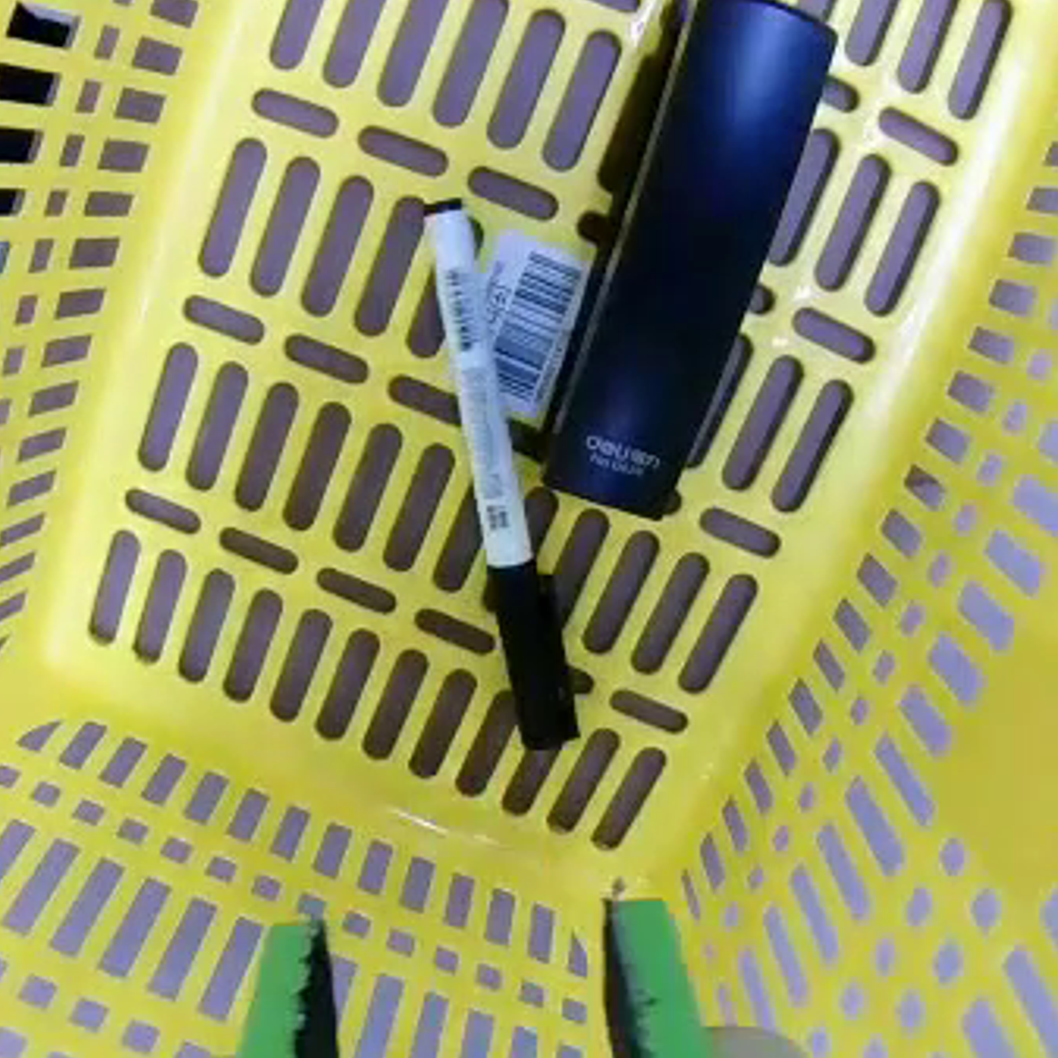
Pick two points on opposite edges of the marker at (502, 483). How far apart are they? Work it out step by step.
Physical span ~ 13.6 cm
Edge pixels: (449, 203), (552, 746)
Span in pixels = sqrt((552 - 449)**2 + (746 - 203)**2) = 553 px
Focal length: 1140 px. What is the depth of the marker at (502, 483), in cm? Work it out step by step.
Distance from the camera = focal length * physical span / span in pixels = 1140 * 13.6 / 553 = 28.0 cm
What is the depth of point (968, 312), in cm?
23.4
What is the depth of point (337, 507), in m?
0.284
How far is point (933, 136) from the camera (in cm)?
22.8
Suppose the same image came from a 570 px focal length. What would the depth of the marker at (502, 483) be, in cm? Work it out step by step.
Distance from the camera = focal length * physical span / span in pixels = 570 * 13.6 / 553 = 14.0 cm
